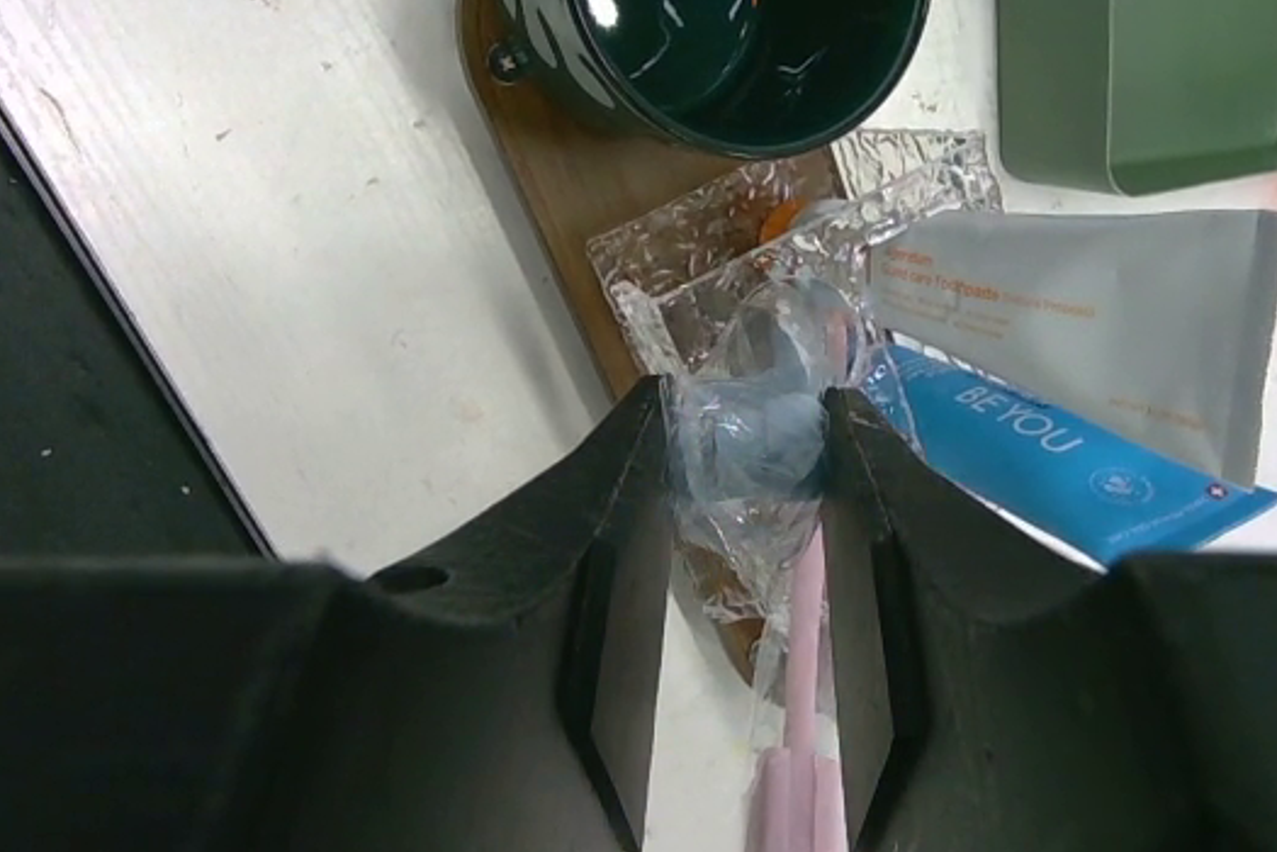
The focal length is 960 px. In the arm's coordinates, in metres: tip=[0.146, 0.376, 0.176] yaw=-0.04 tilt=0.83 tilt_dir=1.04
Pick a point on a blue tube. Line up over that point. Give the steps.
Blue tube: at (1059, 471)
Spot straight below the gripper: (747, 404)
Gap right in the picture ≈ 0.093 m
Gap up in the picture ≈ -0.035 m
Picture right, in the arm's axes = (cos(yaw), sin(yaw)) = (cos(-0.04), sin(-0.04)) = (0.999, -0.040)
Picture up, in the arm's axes = (-sin(yaw), cos(yaw)) = (0.040, 0.999)
Move = gap right * picture right + gap up * picture up = 0.093 * (0.999, -0.040) + (-0.035) * (0.040, 0.999) = (0.092, -0.039) m
New position = tip + move = (0.146, 0.376) + (0.092, -0.039) = (0.238, 0.337) m
Distance to move = sqrt(0.092^2 + (-0.039)^2) = 0.100 m
Already lined up (within 0.02 m)? 0.100 >= 0.02, so no
